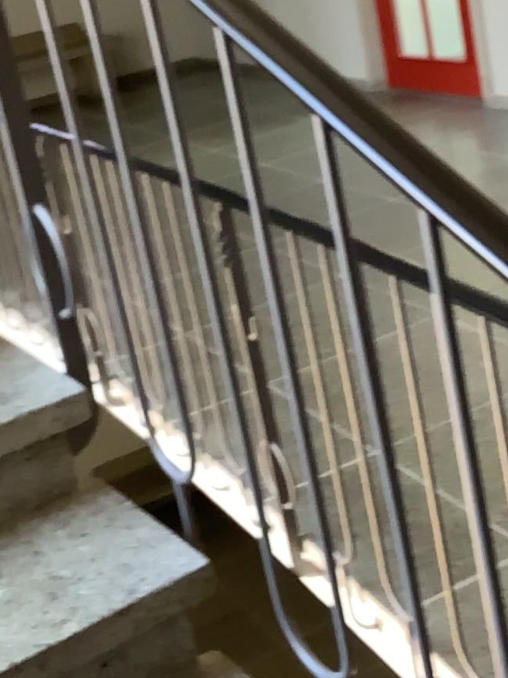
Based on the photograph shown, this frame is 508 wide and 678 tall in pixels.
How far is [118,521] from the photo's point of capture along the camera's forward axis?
1.79 meters

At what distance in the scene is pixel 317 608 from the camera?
3.14 m

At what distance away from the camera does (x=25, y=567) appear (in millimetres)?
1700

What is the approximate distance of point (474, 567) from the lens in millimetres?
1990

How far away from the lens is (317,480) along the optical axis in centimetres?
325

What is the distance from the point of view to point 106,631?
158 cm
